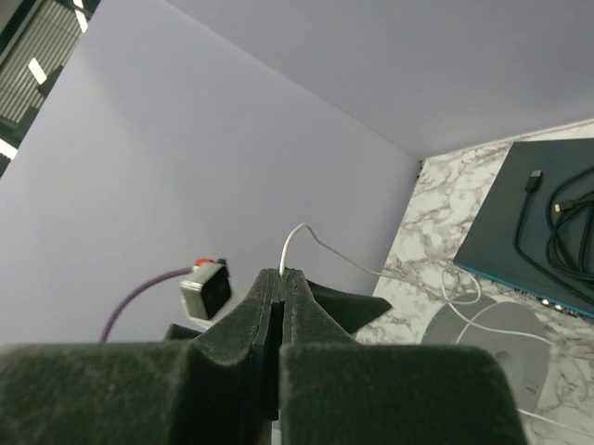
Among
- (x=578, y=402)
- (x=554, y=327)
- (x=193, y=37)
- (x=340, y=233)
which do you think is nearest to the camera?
(x=578, y=402)

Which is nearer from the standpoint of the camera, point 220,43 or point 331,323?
point 331,323

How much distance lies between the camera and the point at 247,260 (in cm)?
94.3

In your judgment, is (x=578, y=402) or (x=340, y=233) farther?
(x=340, y=233)

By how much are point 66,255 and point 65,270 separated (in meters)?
0.033

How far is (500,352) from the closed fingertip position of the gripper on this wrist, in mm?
554

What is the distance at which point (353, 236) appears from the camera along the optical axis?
1.059 m

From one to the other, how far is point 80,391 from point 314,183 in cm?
99.4

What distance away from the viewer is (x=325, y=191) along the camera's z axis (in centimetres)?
102.7

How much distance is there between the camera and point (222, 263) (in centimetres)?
34.9

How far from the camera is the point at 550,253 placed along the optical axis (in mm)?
590

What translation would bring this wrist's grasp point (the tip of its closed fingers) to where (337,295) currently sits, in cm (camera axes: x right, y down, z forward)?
(4.2, 4.7, 19.7)

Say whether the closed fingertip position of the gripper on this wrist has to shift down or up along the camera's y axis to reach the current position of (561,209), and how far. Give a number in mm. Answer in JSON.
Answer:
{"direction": "up", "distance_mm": 45}

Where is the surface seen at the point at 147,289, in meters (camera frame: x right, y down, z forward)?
(-0.359, 0.154, 0.855)

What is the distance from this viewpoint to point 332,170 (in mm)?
1037

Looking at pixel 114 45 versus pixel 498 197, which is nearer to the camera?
pixel 498 197

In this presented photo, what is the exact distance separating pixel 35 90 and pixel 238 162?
7.173 feet

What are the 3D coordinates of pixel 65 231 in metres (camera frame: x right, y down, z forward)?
(-0.515, 0.015, 0.793)

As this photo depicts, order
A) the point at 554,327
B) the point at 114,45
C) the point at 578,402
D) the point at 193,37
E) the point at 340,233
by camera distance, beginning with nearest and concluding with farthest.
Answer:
1. the point at 578,402
2. the point at 554,327
3. the point at 114,45
4. the point at 193,37
5. the point at 340,233

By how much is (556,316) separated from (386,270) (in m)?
0.472

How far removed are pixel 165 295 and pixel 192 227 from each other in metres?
0.174

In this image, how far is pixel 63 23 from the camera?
94.65 inches

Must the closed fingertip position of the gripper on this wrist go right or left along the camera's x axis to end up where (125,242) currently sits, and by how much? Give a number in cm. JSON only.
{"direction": "left", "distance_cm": 39.5}

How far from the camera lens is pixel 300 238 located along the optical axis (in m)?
0.998

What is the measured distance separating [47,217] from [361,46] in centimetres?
76.9

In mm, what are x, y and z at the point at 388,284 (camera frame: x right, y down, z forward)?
(242, 163, 993)

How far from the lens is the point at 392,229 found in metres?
1.098
